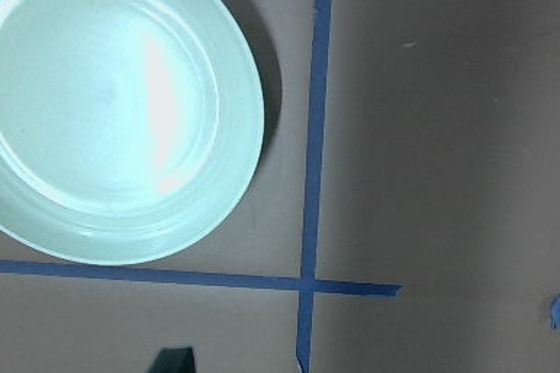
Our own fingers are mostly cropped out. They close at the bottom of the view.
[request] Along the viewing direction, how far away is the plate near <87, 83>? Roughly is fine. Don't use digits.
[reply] Forty centimetres.
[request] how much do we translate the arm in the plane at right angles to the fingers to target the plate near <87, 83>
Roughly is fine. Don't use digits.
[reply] Left seventeen centimetres, up six centimetres.
